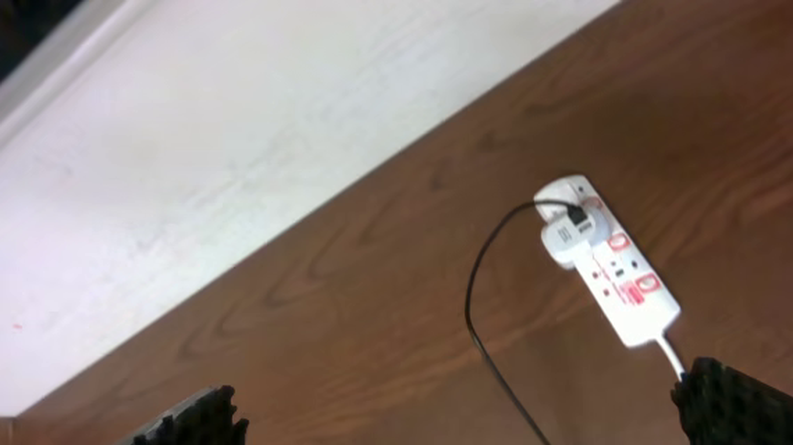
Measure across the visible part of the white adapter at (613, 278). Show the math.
Real size: about 6.5 cm
Opposite edges: (592, 295), (643, 257)
Apparent size = sqrt((643 - 592)^2 + (295 - 257)^2) = 64 px
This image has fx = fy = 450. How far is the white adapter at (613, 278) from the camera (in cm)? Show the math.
Distance = focal length * real size / apparent size = 450 * 6.5 / 64 = 45.7 cm
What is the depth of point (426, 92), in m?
0.636
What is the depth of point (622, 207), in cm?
52.4
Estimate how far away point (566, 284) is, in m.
0.518
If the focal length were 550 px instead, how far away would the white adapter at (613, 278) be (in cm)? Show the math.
Distance = focal length * real size / apparent size = 550 * 6.5 / 64 = 55.9 cm
